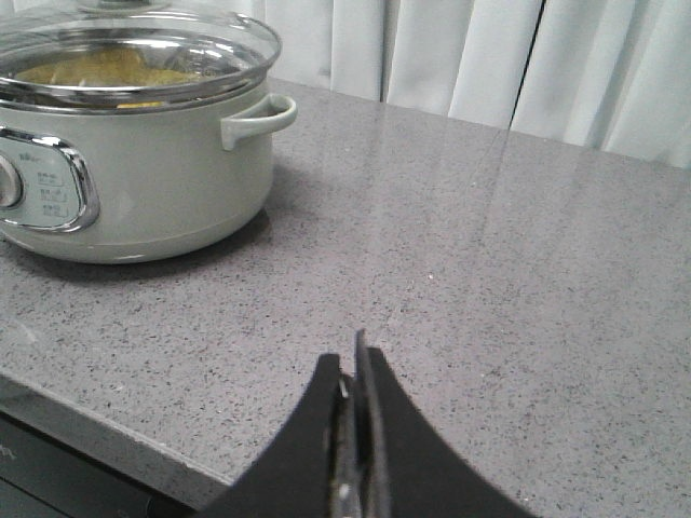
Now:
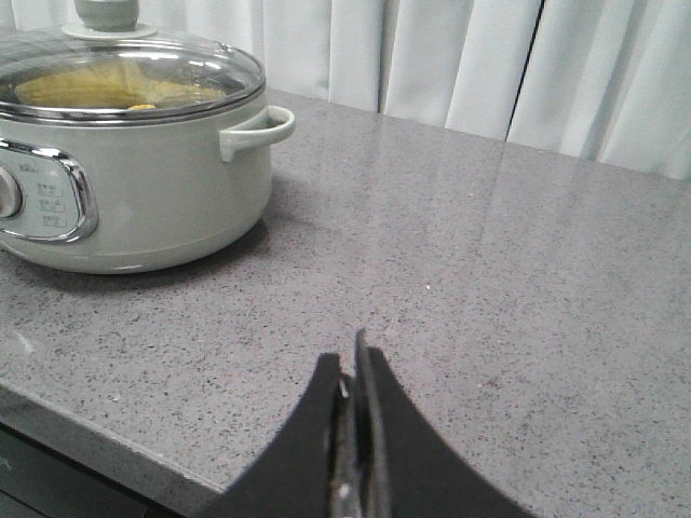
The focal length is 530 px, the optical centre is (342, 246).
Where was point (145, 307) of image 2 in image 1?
[147, 296]
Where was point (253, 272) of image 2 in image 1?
[254, 262]
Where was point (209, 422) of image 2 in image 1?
[212, 412]
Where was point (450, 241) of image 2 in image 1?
[453, 230]
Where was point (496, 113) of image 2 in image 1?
[499, 102]
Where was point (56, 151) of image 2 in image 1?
[57, 140]
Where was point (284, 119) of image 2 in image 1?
[285, 107]
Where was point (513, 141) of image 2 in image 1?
[516, 130]
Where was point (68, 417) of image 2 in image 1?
[70, 406]
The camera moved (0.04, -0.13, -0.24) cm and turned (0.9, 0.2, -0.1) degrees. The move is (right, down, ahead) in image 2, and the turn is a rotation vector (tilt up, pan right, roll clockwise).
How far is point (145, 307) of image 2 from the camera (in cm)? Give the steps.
Match in image 1: (147, 296)
Lens distortion: small
Corrected for the turn = (147, 296) rotated by (-0.9, -0.2, 0.1) degrees = (144, 304)
Parallax in y = 304 - 307 = -3 px, too small to triangulate
Depth ≈ 40.2 cm
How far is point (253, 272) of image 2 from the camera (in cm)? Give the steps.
Match in image 1: (254, 262)
Lens distortion: small
Corrected for the turn = (254, 262) rotated by (-0.9, -0.2, 0.1) degrees = (252, 270)
Parallax in y = 270 - 272 = -2 px, too small to triangulate
Depth ≈ 44.9 cm
